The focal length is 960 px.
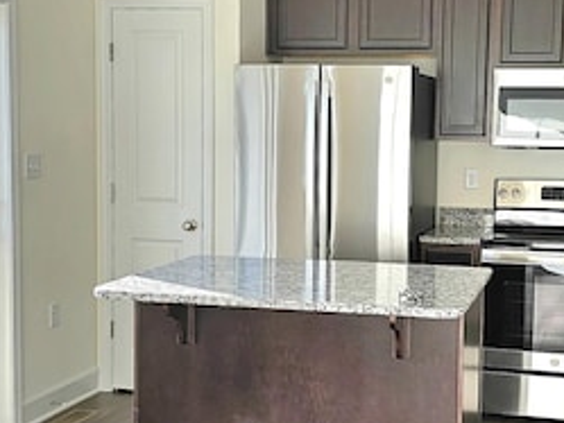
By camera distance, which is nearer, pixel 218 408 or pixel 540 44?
pixel 218 408

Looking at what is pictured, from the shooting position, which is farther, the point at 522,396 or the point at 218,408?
the point at 522,396

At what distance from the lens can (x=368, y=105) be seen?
4755mm

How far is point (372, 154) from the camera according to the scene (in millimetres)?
4779

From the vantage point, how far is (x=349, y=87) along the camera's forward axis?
188 inches

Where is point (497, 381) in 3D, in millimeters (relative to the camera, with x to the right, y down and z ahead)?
(1104, 871, 4826)

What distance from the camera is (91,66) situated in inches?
208

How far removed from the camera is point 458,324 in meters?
3.24

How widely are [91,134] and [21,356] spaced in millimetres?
1264

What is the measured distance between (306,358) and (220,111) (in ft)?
6.67

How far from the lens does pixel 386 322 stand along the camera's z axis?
333 cm

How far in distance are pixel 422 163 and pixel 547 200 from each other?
79 cm

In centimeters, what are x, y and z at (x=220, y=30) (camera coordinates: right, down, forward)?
(-31, -95, 511)

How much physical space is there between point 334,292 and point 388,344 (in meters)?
0.29

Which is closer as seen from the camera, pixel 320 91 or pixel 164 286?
pixel 164 286

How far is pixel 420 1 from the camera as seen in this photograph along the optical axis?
5.15m

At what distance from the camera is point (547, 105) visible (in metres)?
4.93

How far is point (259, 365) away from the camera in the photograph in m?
3.51

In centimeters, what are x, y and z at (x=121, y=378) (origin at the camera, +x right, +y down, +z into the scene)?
(-89, 94, 544)

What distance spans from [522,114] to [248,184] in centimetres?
148

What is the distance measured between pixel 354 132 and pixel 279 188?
0.48 meters
